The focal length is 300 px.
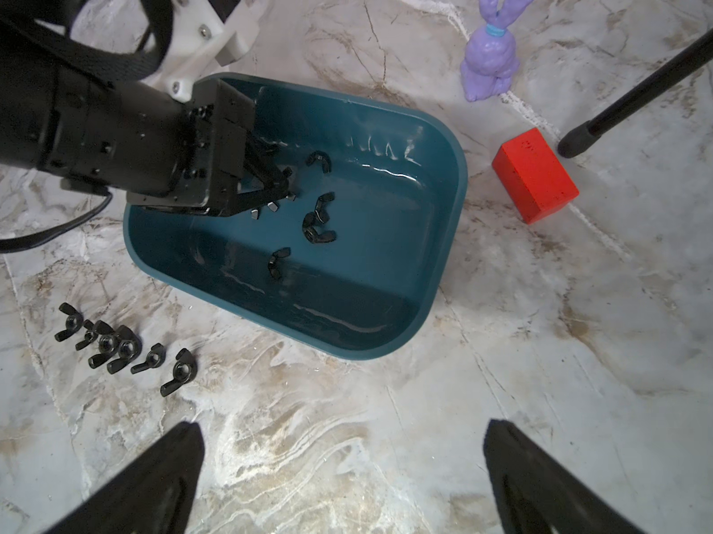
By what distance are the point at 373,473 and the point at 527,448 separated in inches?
7.05

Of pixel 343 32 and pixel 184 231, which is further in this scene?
pixel 343 32

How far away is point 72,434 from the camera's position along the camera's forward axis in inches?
10.67

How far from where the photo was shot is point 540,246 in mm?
241

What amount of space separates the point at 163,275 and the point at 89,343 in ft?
0.503

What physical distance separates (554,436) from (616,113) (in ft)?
0.690

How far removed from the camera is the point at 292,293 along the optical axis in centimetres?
26.1

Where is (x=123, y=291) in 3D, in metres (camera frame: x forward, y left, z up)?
(0.291, 0.234, -0.023)

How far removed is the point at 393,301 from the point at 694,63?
21.7cm

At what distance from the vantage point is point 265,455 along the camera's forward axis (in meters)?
0.241

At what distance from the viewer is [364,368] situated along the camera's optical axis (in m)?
0.243

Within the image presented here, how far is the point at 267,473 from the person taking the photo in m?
0.238

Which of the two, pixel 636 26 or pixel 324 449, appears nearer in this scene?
pixel 324 449

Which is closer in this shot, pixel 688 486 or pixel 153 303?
pixel 688 486

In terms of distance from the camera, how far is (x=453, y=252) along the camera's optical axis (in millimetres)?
250

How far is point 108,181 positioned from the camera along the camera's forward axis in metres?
0.144

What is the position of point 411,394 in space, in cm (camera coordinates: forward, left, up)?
(23.4, -4.2, -9.2)

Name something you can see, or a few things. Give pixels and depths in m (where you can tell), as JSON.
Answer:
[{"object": "marble table", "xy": [526, 370], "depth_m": 0.226}, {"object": "red block", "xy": [534, 176], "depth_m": 0.224}, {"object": "storage box", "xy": [341, 344]}]
